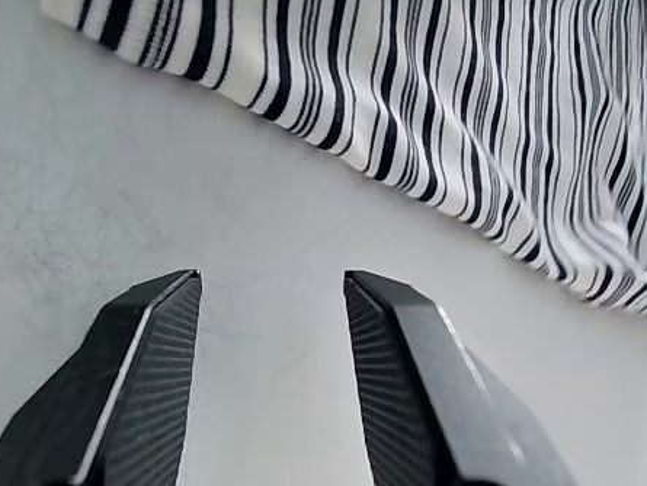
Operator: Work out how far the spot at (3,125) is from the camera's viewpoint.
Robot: I'd say 9.4 cm.
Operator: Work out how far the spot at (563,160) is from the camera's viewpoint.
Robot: I'd say 20.8 cm.
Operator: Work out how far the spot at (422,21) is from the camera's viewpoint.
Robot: I'd say 15.6 cm.
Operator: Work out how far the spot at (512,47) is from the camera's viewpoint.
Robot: I'd say 18.8 cm.
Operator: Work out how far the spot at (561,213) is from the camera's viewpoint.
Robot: I'd say 20.6 cm.
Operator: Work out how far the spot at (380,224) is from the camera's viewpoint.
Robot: I'd say 15.3 cm.
